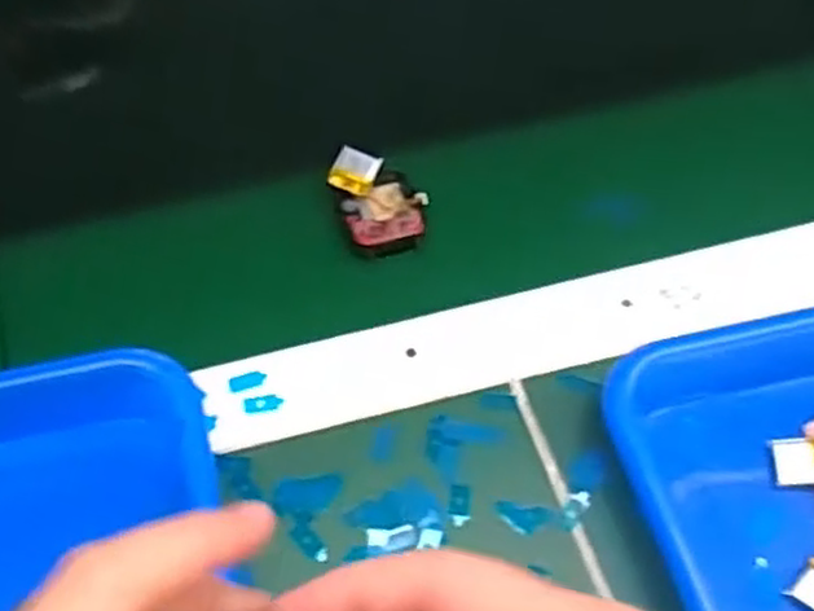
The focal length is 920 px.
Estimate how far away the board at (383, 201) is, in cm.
42.9
